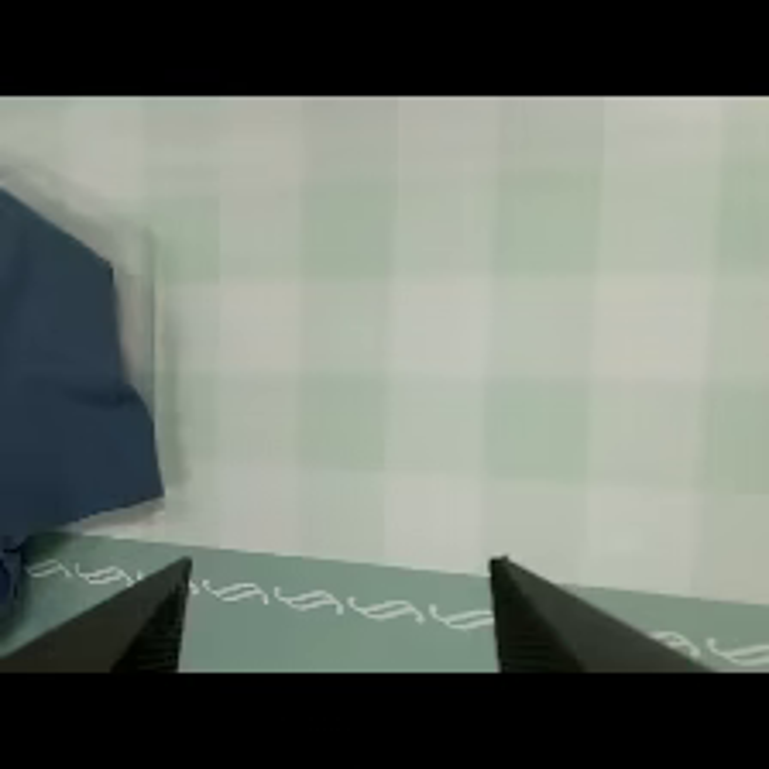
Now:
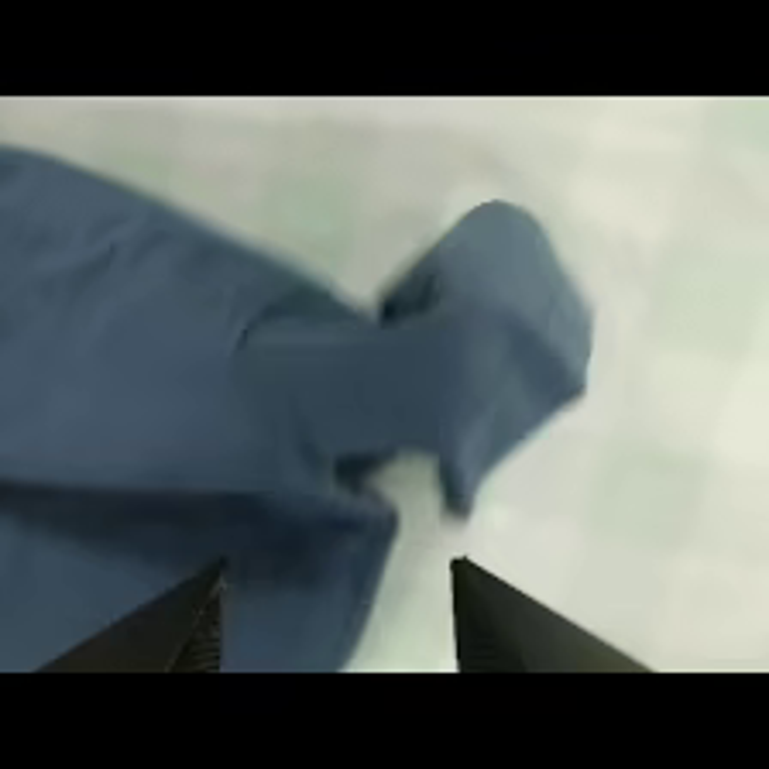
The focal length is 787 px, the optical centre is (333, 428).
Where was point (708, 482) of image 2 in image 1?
[597, 183]
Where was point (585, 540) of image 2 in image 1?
[488, 277]
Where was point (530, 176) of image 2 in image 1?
out of view
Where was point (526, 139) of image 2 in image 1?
out of view
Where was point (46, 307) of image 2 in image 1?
out of view
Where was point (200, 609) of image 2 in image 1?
on the gripper
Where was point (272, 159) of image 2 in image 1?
out of view
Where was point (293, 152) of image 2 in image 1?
out of view
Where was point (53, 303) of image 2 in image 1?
out of view
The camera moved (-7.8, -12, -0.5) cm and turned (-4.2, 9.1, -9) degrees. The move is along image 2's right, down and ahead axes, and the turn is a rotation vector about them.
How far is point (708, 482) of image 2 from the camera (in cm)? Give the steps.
Same point in image 1: (597, 183)
Lens distortion: small
Corrected for the turn = (597, 183) rotated by (4.2, -9.1, 9) degrees = (507, 165)
Parallax in y = 165 - 482 = -317 px
Pixels from centre = 165 - 428 = -263 px
Depth = (focal length × move down - pixels from centre × move ahead) / parallax = (787 × (-12) - (-263) × (-0.5)) / (-317) = (-9444 - 131.5) / (-317) = -9575.5 / (-317) = 30.2 cm
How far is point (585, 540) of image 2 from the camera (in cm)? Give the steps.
Same point in image 1: (488, 277)
Lens distortion: small
Corrected for the turn = (488, 277) rotated by (4.2, -9.1, 9) degrees = (389, 237)
Parallax in y = 237 - 540 = -303 px
Pixels from centre = 237 - 428 = -191 px
Depth = (focal length × move down - pixels from centre × move ahead) / parallax = (787 × (-12) - (-191) × (-0.5)) / (-303) = (-9444 - 95.5) / (-303) = -9539.5 / (-303) = 31.5 cm
